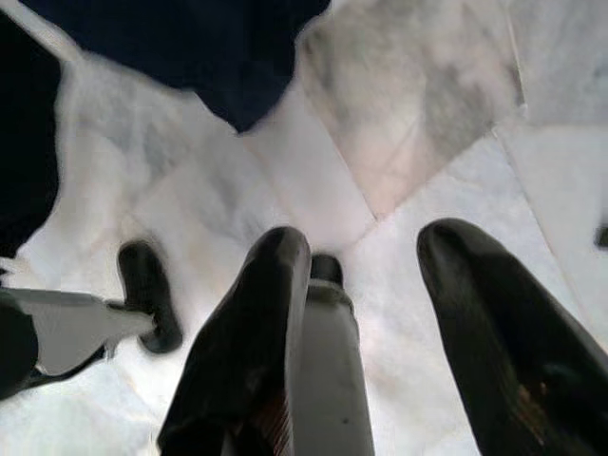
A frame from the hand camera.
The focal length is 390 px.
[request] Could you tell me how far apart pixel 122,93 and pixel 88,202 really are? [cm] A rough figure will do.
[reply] 20 cm
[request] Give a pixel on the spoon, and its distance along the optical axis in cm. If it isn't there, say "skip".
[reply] skip
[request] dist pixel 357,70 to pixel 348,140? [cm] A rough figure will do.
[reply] 11 cm
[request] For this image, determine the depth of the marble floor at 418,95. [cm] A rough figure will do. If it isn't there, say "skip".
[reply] 61 cm
